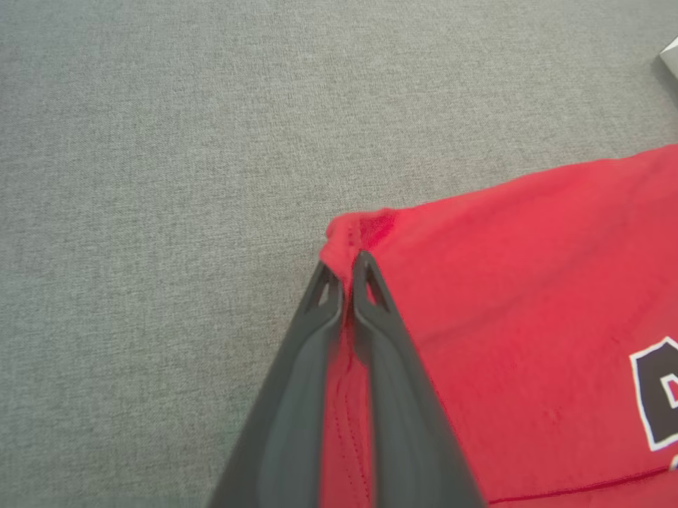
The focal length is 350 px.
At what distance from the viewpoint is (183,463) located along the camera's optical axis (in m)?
0.132

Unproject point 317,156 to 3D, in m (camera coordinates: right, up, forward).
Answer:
(-0.011, 0.051, 0.178)

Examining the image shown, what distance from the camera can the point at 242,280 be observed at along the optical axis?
154 millimetres

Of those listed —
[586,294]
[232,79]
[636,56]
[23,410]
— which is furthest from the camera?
[636,56]

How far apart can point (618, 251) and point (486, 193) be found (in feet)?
0.249

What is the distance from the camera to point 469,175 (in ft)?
0.600

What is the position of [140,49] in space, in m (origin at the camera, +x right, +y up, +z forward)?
(-0.119, 0.122, 0.196)

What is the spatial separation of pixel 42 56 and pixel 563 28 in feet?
1.145

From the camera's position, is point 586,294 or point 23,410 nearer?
point 23,410

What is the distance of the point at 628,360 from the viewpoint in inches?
6.38

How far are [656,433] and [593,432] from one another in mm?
34

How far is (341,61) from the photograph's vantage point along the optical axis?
204mm

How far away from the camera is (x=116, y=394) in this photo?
5.36 inches

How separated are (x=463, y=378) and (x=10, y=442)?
0.608 feet

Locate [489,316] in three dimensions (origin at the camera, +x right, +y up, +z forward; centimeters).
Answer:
(6.9, -2.9, 16.0)

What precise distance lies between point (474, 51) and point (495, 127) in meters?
0.065

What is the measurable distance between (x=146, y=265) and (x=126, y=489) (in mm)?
88

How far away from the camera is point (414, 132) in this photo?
0.621 ft

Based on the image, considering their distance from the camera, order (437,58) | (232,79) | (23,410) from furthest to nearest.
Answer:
(437,58), (232,79), (23,410)

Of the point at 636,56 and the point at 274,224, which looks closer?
the point at 274,224

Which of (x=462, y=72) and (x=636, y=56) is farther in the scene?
(x=636, y=56)

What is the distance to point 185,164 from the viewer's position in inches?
6.69

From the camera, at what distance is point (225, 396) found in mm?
140
